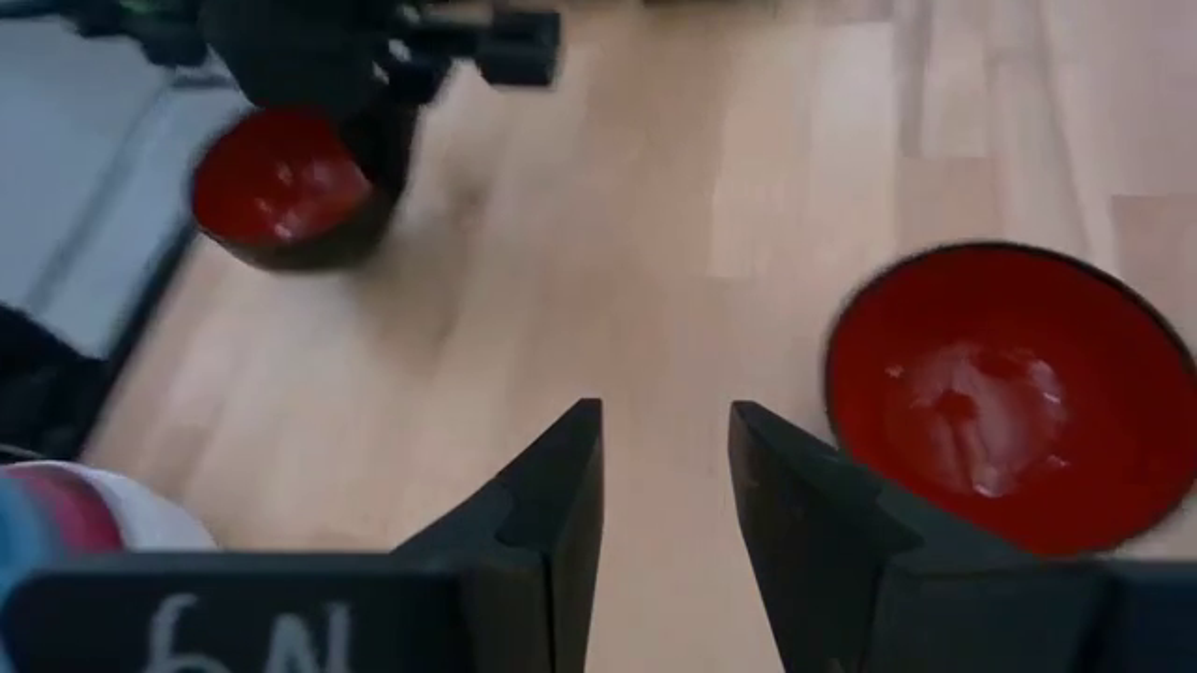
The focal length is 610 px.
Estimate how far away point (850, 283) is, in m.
0.309
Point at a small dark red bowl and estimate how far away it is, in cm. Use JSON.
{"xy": [288, 204], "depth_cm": 37.6}
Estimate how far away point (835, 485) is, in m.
0.073
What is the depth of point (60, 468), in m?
0.264
